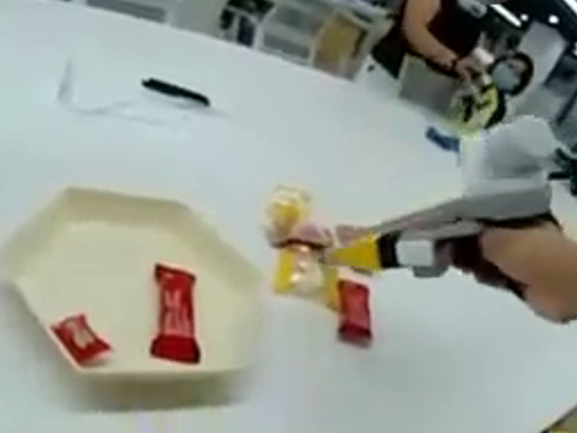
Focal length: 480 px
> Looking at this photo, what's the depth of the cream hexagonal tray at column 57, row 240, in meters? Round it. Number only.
0.37
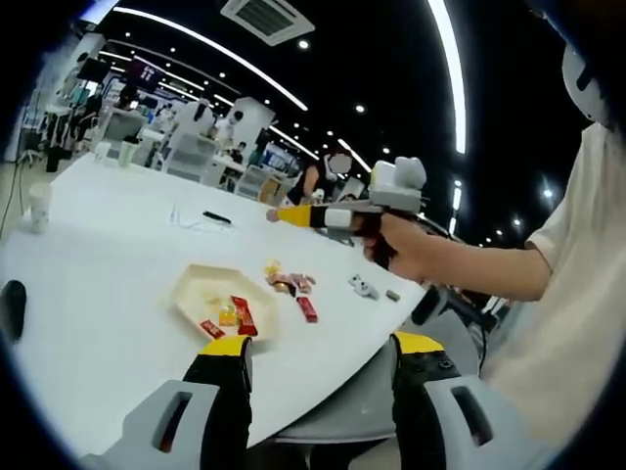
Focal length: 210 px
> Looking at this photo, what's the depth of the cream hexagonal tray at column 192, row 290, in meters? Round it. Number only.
0.34
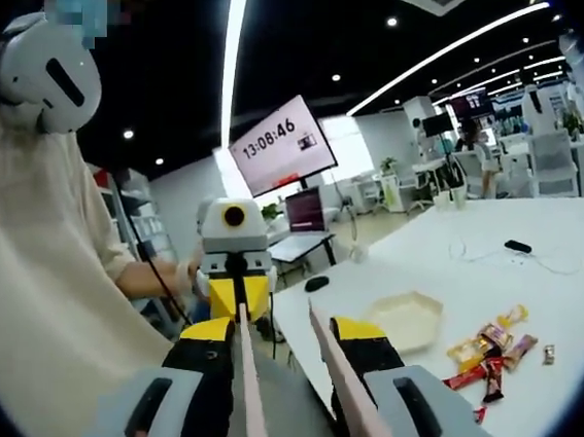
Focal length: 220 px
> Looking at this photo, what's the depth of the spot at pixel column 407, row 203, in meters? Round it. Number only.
3.76
